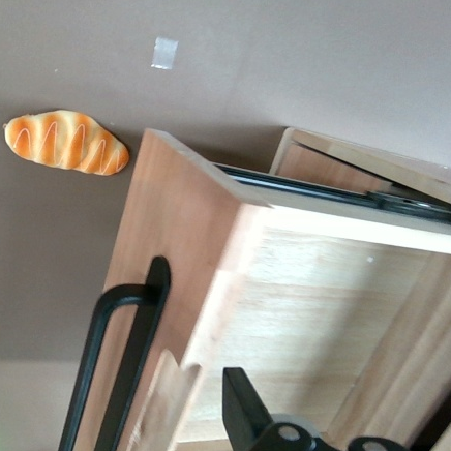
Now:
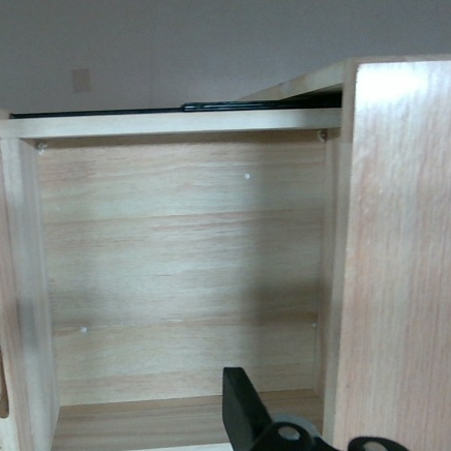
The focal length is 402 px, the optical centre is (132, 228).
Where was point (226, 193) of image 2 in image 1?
[344, 271]
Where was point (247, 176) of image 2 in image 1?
[370, 259]
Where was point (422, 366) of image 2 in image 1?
out of view
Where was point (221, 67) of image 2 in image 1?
[306, 86]
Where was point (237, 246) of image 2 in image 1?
[329, 318]
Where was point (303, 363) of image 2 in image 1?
[329, 413]
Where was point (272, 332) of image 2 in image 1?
[319, 389]
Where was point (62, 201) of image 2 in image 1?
hidden
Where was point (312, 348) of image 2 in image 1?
[342, 402]
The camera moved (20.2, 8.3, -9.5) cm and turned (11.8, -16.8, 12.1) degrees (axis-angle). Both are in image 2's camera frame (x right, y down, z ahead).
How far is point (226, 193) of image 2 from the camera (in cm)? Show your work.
Same point in image 1: (344, 271)
Lens distortion: small
Without the rotation = (344, 271) rotated by (-11.8, 16.8, -12.1) degrees = (558, 305)
Disparity in x = 558 - 226 = 332 px
Pixels from centre = 558 - 132 = 426 px
Depth = (focal length * move right - pixels from centre * move ahead) / disparity = (402 * 20.2 - 426 * (-9.5)) / 332 = (8120.4 - (-4047)) / 332 = 12167.4 / 332 = 36.6 cm
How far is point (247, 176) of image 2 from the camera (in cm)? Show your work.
Same point in image 1: (370, 259)
Lens distortion: small
Without the rotation = (370, 259) rotated by (-11.8, 16.8, -12.1) degrees = (592, 283)
Disparity in x = 592 - 247 = 345 px
Pixels from centre = 592 - 132 = 460 px
Depth = (focal length * move right - pixels from centre * move ahead) / disparity = (402 * 20.2 - 460 * (-9.5)) / 345 = (8120.4 - (-4370)) / 345 = 12490.4 / 345 = 36.2 cm
